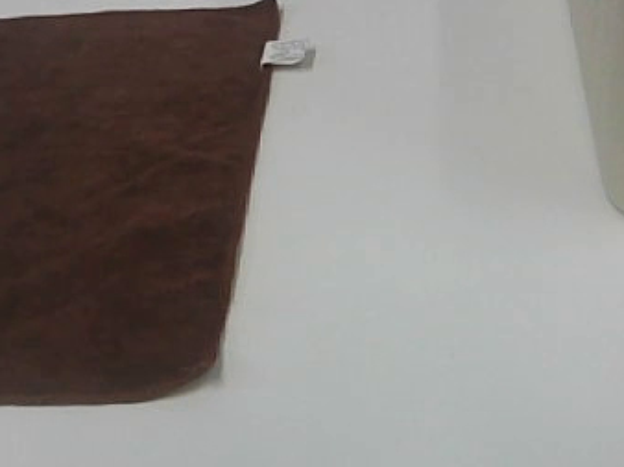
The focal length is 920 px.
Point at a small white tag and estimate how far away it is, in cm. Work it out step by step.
Pixel: (292, 52)
Edges: (263, 52), (311, 52)
Size in pixels = 311 - 263 = 48 px
True size: about 3.0 cm
Distance from the camera = focal length * true size / size in pixels = 920 * 3.0 / 48 = 57.5 cm
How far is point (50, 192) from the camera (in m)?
0.517
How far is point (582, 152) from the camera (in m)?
0.513
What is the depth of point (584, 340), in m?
0.434
